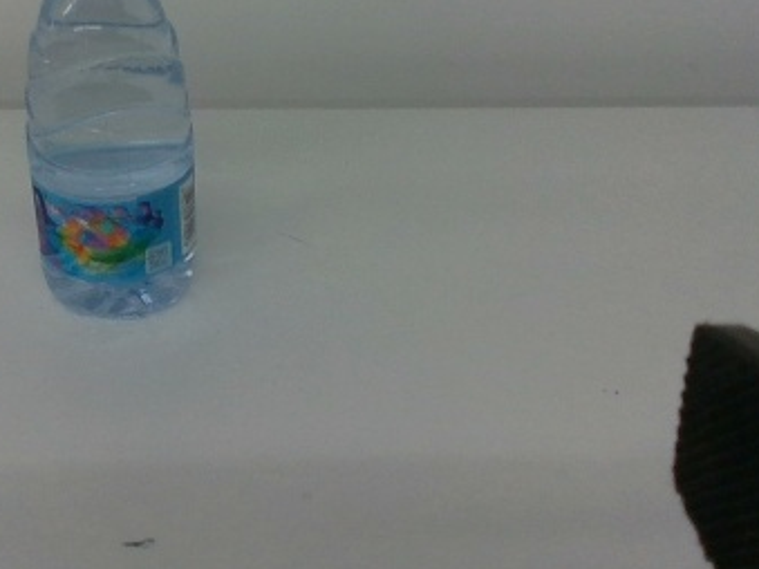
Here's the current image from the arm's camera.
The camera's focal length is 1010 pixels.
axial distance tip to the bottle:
0.248 m
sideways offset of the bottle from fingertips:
left: 0.058 m
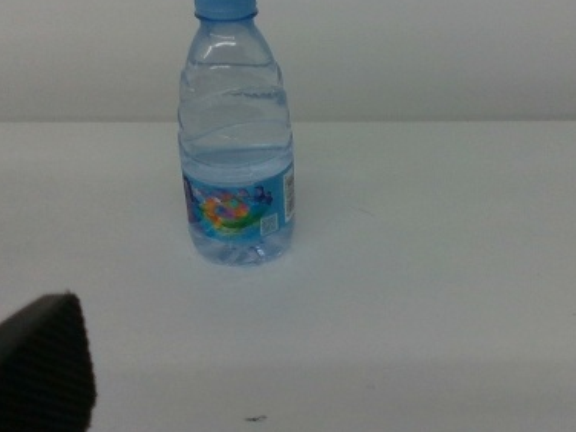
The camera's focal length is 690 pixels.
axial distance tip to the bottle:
0.247 m
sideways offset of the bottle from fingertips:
left: 0.058 m
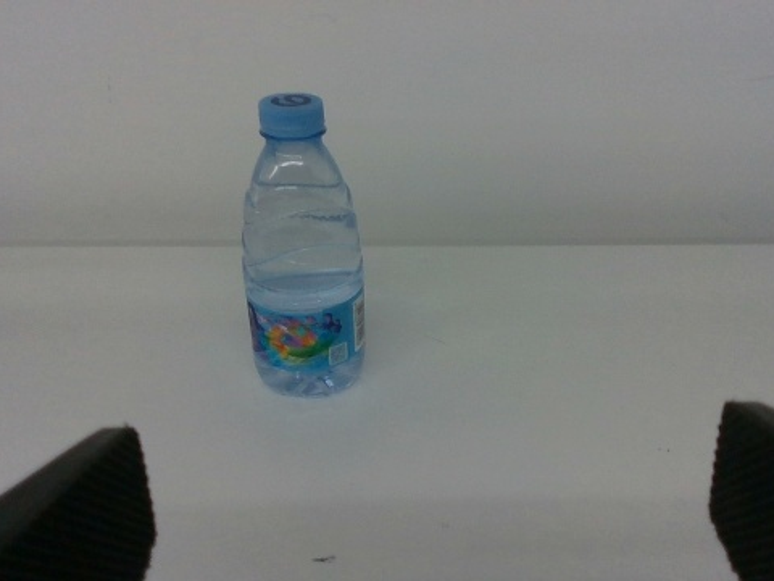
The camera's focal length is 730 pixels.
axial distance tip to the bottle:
0.249 m
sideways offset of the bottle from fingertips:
left: 0.058 m
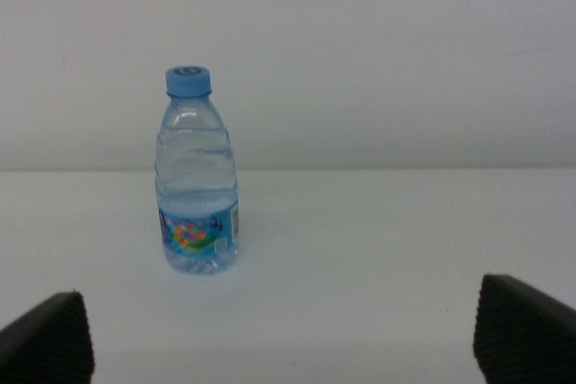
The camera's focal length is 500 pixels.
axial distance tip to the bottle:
0.248 m
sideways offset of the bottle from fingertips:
left: 0.057 m
